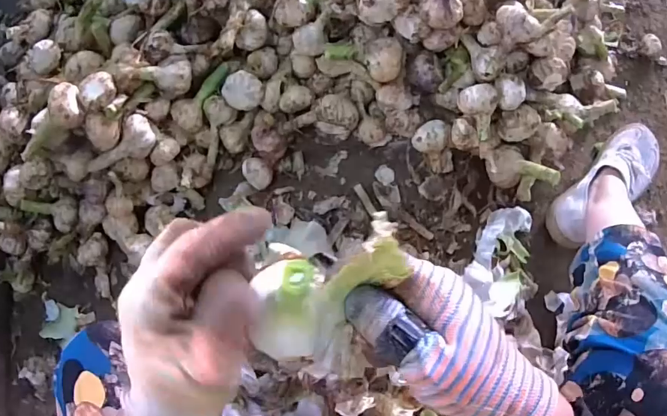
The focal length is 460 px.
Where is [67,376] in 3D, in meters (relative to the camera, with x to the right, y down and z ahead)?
(-0.265, 0.153, 0.375)

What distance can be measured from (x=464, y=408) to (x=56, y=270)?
686 mm

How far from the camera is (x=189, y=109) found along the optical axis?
0.592 metres

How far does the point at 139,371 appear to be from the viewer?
207mm

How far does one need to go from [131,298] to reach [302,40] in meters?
0.450

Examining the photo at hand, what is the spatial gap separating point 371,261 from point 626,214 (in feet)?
1.343

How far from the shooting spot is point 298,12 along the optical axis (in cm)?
55.0

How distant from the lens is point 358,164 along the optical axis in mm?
638

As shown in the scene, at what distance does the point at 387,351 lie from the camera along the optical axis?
20.6 centimetres

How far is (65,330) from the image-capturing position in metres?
0.603

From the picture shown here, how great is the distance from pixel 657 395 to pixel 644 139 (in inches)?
18.96

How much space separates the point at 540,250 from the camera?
0.609 metres

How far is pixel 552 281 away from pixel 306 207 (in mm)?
362

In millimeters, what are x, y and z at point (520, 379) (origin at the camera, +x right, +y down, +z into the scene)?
(93, 85, 205)

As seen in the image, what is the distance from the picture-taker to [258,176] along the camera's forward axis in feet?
1.997

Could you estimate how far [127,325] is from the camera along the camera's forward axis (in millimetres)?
206

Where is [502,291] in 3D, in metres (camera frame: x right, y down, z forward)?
(0.224, 0.108, 0.575)
